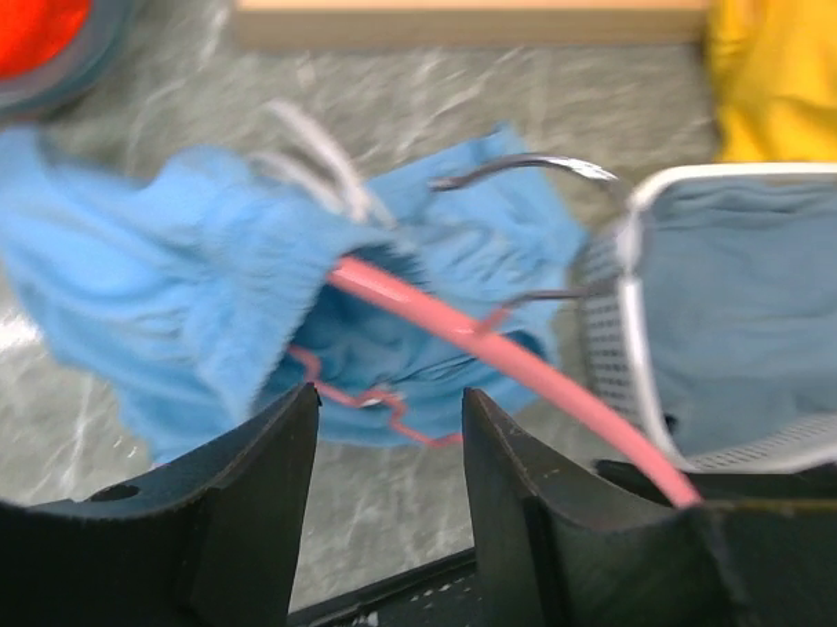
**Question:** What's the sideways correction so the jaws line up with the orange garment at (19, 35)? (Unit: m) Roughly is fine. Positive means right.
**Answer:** -0.20

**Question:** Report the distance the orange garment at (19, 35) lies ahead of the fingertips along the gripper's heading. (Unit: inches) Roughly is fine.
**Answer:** 8

